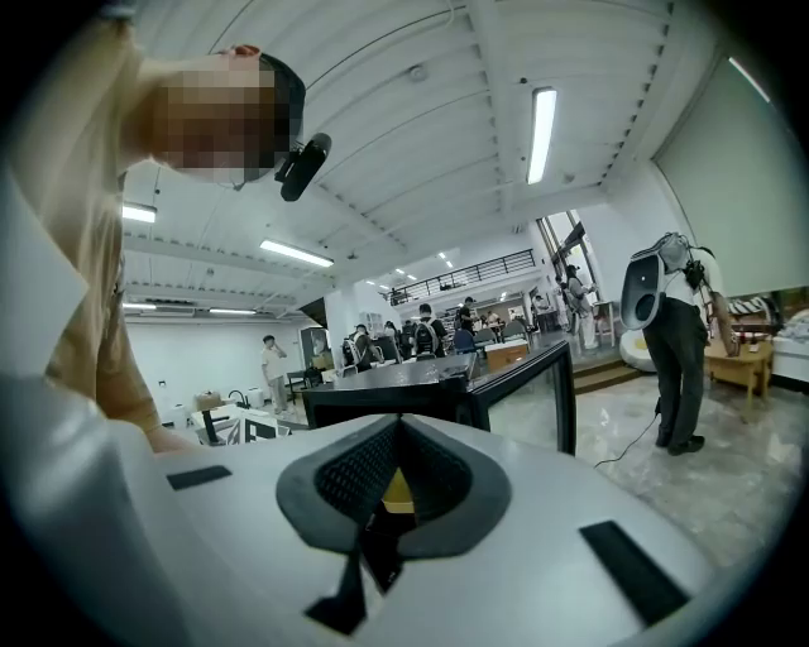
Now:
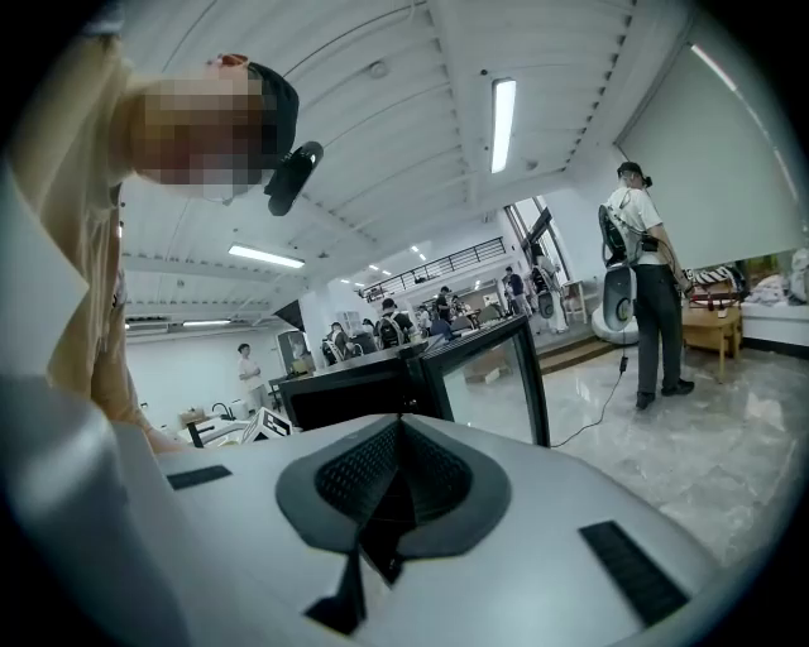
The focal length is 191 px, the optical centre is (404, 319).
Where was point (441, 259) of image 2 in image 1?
[469, 268]
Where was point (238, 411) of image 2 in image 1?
[254, 399]
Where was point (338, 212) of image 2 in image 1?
[370, 215]
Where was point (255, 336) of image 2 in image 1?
[279, 329]
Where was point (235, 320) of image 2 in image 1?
[261, 311]
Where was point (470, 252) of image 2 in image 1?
[499, 262]
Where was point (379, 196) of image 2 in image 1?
[412, 201]
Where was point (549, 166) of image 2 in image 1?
[585, 179]
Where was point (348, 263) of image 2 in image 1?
[376, 265]
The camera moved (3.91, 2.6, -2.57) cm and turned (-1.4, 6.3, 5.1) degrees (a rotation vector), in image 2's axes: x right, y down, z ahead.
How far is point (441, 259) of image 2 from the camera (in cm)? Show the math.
Match in image 1: (469, 268)
Lens distortion: small
Corrected for the turn = (469, 268) rotated by (1.4, -6.3, -5.1) degrees = (442, 260)
Shift in x = 442 - 441 = 1 px, too small to triangulate
Depth by eye: about 455.8 cm
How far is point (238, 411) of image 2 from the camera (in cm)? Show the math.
Match in image 1: (254, 399)
Lens distortion: too large to triangulate
Depth by eye: about 363.5 cm
